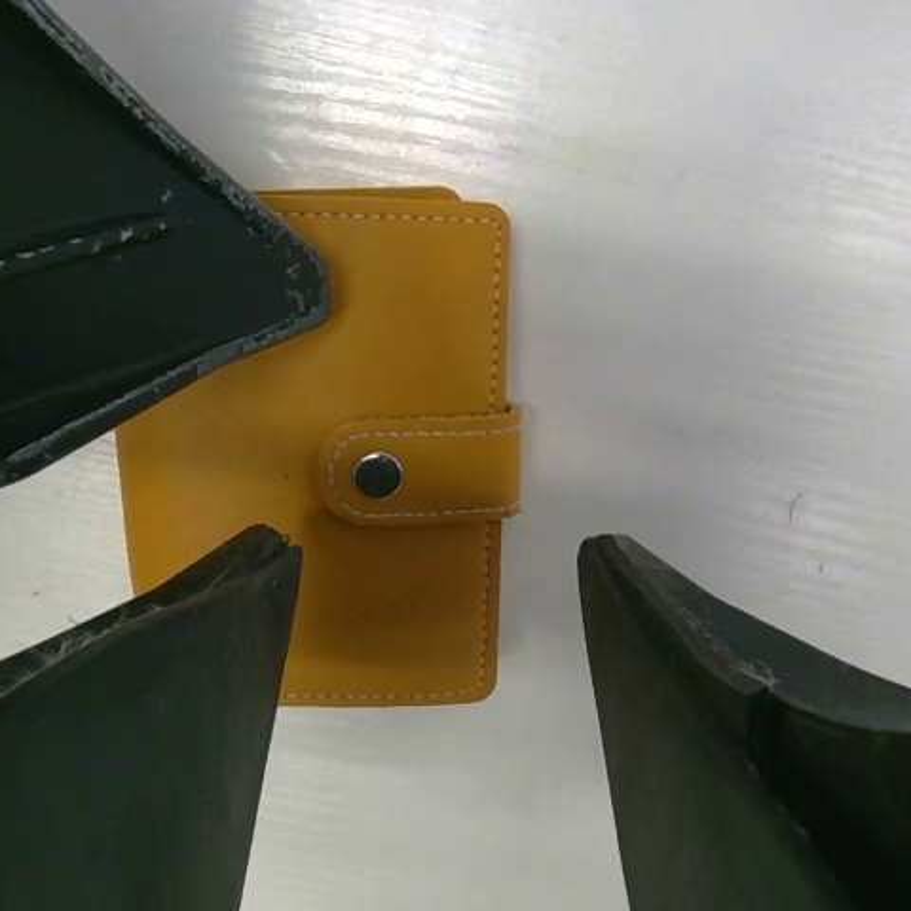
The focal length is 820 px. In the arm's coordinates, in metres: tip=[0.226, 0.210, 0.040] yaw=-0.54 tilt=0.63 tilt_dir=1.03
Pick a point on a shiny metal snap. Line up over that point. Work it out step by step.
Shiny metal snap: at (380, 473)
Going straight down, the gripper lands at: (436, 524)
Offset right in the image ≈ -0.010 m
Offset up in the image ≈ 0.011 m
Image right, in the arm's axes = (cos(yaw), sin(yaw)) = (cos(-0.54), sin(-0.54)) = (0.858, -0.514)
Image up, in the arm's axes = (-sin(yaw), cos(yaw)) = (0.514, 0.858)
Move = offset right · image right + offset up · image up = -0.010 · (0.858, -0.514) + 0.011 · (0.514, 0.858) = (-0.003, 0.015) m
Target = tip + move = (0.226, 0.210) + (-0.003, 0.015) = (0.223, 0.225) m
Distance to move = √((-0.003)² + 0.015²) = 0.015 m
Lined up before moving (within 0.02 m)? 0.015 < 0.02, so yes
